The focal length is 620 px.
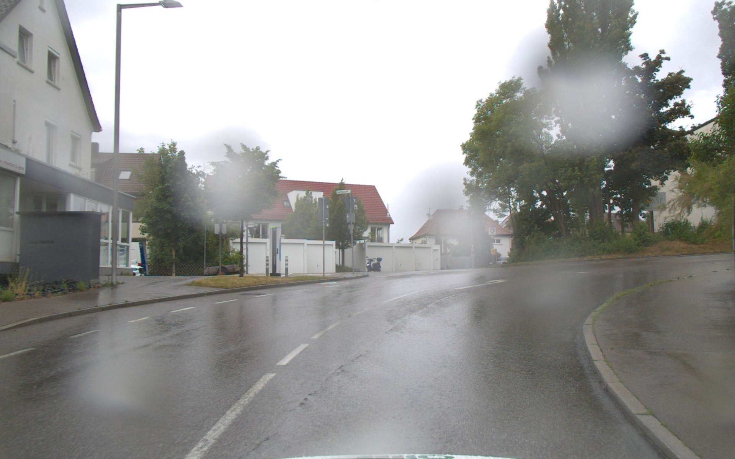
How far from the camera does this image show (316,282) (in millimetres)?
21895

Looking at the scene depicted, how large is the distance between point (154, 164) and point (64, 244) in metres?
26.9

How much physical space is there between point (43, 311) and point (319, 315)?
512 cm

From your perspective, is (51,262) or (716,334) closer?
(716,334)

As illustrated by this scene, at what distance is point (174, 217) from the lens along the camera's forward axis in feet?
125

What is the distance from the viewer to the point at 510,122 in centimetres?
4143

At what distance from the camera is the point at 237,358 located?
7467 millimetres

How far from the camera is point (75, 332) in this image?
31.6 ft

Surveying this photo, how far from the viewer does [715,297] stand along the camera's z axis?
12764 mm

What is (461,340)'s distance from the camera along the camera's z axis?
8.81m

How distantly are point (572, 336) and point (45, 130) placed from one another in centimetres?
2121

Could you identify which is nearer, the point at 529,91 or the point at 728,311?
the point at 728,311

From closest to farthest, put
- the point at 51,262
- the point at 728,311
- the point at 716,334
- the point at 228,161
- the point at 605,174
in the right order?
the point at 716,334 → the point at 728,311 → the point at 51,262 → the point at 228,161 → the point at 605,174

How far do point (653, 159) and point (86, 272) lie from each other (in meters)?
35.0

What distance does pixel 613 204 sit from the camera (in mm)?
48958

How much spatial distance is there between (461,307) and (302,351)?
6.06m

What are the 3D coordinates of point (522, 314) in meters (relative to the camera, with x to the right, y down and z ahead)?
(2.86, 1.63, 11.88)

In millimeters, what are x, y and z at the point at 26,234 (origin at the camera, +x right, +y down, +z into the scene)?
(-9959, 228, 17719)

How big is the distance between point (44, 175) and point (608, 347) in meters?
18.4

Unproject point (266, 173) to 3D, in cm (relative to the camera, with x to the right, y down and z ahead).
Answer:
(-376, -175, 2164)

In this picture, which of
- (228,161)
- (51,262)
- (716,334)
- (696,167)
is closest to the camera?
(716,334)

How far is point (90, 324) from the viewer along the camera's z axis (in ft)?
34.3

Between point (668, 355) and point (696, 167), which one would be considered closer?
point (668, 355)
